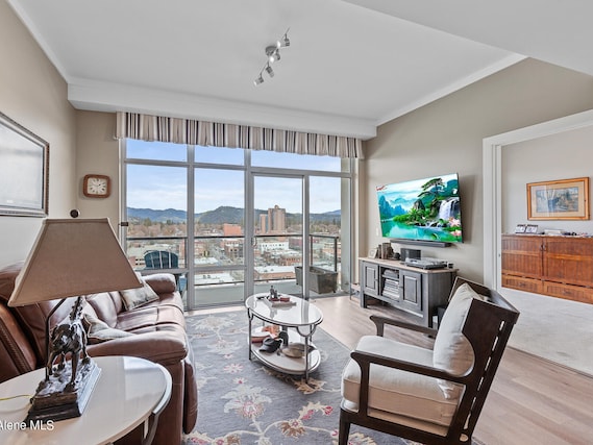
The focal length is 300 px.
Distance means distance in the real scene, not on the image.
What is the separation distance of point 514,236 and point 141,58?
6.34m

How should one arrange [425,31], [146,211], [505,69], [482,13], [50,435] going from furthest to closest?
[146,211] → [505,69] → [425,31] → [482,13] → [50,435]

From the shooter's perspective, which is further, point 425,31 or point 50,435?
point 425,31

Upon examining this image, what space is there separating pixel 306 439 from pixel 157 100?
12.2 ft

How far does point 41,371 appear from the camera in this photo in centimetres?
121

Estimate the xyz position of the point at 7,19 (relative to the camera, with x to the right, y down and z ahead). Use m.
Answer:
(-1.98, -1.39, 1.98)

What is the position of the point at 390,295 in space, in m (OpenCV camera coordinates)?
(1.20, 0.94, 3.98)

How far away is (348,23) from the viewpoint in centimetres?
242

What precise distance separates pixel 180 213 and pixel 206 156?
88cm

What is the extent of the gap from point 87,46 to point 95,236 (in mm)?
2595

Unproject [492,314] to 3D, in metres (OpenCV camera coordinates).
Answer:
(0.81, 0.38, 1.30)

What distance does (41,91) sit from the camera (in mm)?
2539

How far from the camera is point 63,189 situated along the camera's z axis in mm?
3135

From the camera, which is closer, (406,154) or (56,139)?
(56,139)

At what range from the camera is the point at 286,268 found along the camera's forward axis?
191 inches

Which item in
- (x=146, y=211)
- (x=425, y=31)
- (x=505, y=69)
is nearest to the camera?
(x=425, y=31)

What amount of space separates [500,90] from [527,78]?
0.25 m

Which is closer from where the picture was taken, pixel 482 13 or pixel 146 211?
pixel 482 13

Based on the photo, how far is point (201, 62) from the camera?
296cm

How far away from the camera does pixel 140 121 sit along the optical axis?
3.71 meters

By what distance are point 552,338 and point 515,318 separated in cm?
287

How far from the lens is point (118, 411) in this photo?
100cm

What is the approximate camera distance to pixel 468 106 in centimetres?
349
